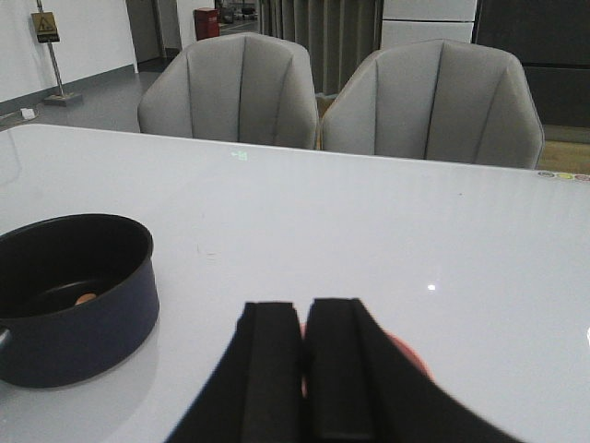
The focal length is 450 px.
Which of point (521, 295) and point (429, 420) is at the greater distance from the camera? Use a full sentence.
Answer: Given point (521, 295) and point (429, 420), the farther one from the lens is point (521, 295).
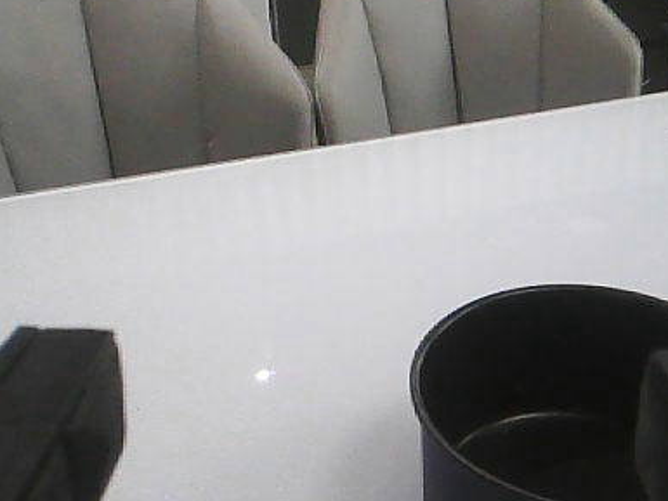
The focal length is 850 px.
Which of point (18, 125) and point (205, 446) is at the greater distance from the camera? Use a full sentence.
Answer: Given point (18, 125) and point (205, 446), the farther one from the lens is point (18, 125).
